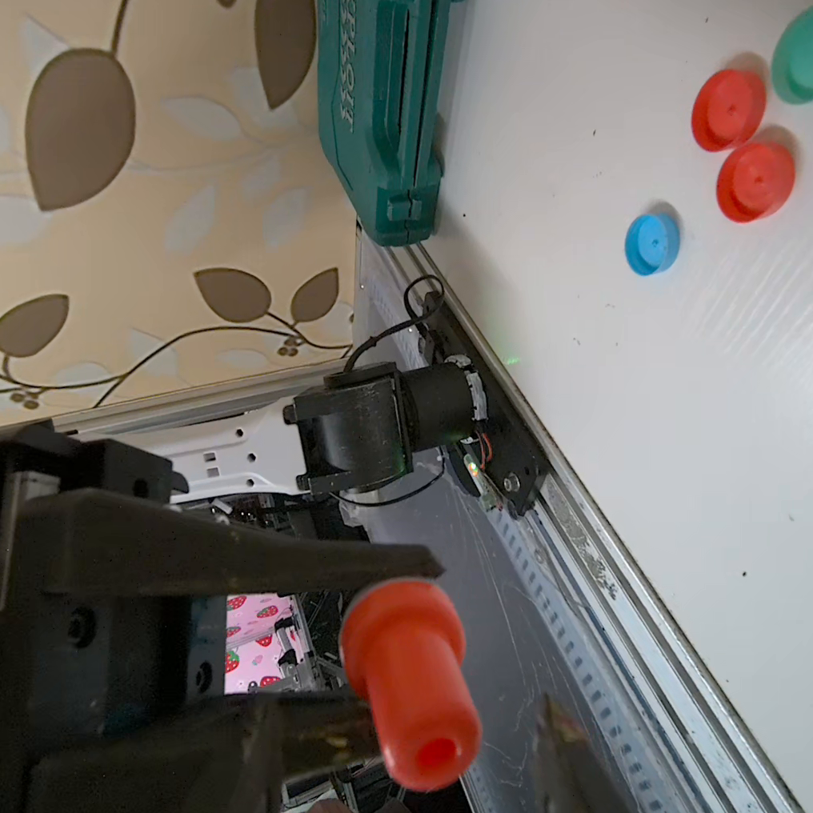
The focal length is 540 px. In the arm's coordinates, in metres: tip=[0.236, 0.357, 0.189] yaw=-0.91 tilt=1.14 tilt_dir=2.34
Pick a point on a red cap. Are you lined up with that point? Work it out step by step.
Red cap: at (732, 100)
Where the gripper would land if lowered vertically: (410, 735)
Error right in the picture: about -0.108 m (as if seen from straight overhead; perspective puts the point's pixel right of the landing spot)
Error up in the picture: about 0.084 m
Picture right, in the arm's axes = (cos(yaw), sin(yaw)) = (cos(-0.91), sin(-0.91)) = (0.614, -0.790)
Picture up, in the arm's axes = (-sin(yaw), cos(yaw)) = (0.790, 0.614)
Move = error right * picture right + error up * picture up = -0.108 * (0.614, -0.790) + 0.084 * (0.790, 0.614) = (0.000, 0.137) m
Goal = tip + move = (0.236, 0.357) + (0.000, 0.137) = (0.236, 0.494) m
Distance to move = sqrt(0.000^2 + 0.137^2) = 0.137 m
Lined up (within 0.02 m)? 0.137 >= 0.02, so no
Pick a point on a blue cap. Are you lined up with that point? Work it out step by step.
Blue cap: at (652, 246)
Where the gripper would land if lowered vertically: (410, 735)
Error right in the picture: about -0.129 m (as if seen from straight overhead; perspective puts the point's pixel right of the landing spot)
Error up in the picture: about 0.029 m
Picture right, in the arm's axes = (cos(yaw), sin(yaw)) = (cos(-0.91), sin(-0.91)) = (0.614, -0.790)
Picture up, in the arm's axes = (-sin(yaw), cos(yaw)) = (0.790, 0.614)
Move = error right * picture right + error up * picture up = -0.129 * (0.614, -0.790) + 0.029 * (0.790, 0.614) = (-0.056, 0.120) m
Goal = tip + move = (0.236, 0.357) + (-0.056, 0.120) = (0.180, 0.477) m
Distance to move = sqrt((-0.056)^2 + 0.120^2) = 0.132 m
Lined up (within 0.02 m)? 0.132 >= 0.02, so no
